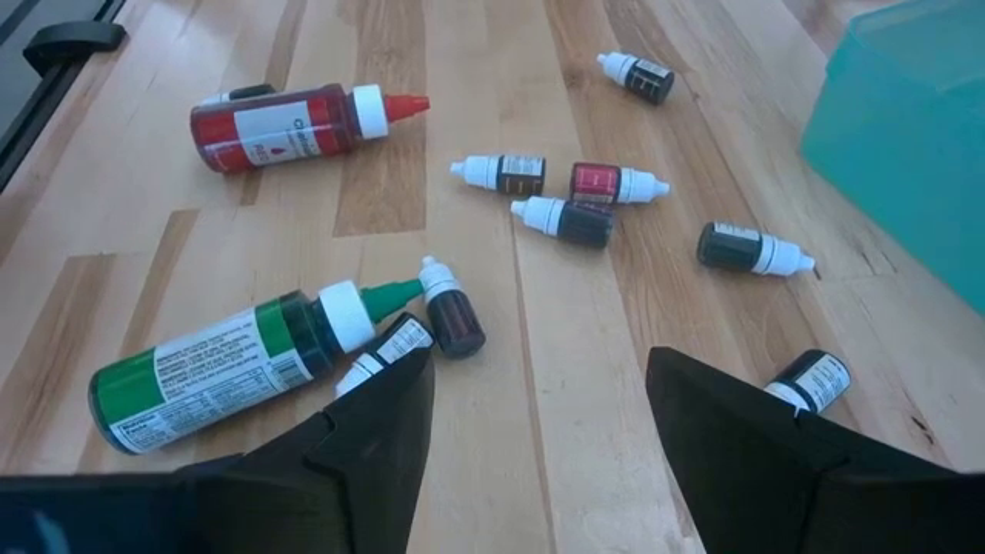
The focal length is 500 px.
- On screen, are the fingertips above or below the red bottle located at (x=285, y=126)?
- Below
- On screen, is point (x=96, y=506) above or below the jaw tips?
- Below
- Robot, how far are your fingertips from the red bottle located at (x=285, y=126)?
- About 21.2 centimetres
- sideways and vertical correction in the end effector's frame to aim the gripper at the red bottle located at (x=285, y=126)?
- 11.8 centimetres to the left and 3.9 centimetres up
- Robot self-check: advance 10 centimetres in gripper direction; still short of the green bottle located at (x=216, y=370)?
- No
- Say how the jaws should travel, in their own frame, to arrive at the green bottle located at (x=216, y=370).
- 10.9 centimetres to the left, 3.6 centimetres down and 5.7 centimetres forward
